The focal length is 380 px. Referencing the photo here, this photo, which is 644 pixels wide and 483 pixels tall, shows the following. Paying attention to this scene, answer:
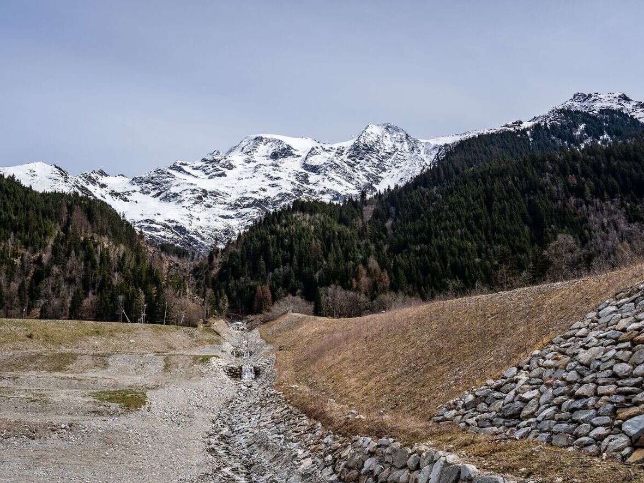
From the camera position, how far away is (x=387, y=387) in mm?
23454

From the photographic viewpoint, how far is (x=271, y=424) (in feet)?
87.0

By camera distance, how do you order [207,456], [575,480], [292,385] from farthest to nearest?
[292,385] > [207,456] > [575,480]

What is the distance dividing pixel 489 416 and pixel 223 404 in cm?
3101

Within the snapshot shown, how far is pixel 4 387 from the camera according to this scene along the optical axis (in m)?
33.9

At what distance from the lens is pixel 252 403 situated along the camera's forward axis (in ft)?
119

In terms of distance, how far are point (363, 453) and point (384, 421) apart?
2.56m

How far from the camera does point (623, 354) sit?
41.4ft

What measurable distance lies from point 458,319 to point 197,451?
2083 centimetres

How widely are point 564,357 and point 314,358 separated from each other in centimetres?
3357

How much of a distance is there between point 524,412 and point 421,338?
53.2ft

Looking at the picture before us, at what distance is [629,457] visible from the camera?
900 centimetres

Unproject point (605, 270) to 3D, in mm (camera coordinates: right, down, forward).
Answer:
(20376, 2096, 27664)

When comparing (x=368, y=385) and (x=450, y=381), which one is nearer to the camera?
(x=450, y=381)

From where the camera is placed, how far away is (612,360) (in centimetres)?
1281

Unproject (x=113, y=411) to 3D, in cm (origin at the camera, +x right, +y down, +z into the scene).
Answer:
(-1679, 1375, 2980)

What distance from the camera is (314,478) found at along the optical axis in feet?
54.3

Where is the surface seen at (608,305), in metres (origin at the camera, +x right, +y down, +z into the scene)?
(12.59, 2.81, 16.88)

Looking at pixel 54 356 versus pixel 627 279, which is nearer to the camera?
pixel 627 279

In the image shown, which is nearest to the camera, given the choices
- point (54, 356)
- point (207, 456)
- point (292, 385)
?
point (207, 456)

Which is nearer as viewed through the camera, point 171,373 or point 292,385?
point 292,385

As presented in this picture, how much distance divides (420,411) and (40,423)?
956 inches

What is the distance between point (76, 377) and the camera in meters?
43.0
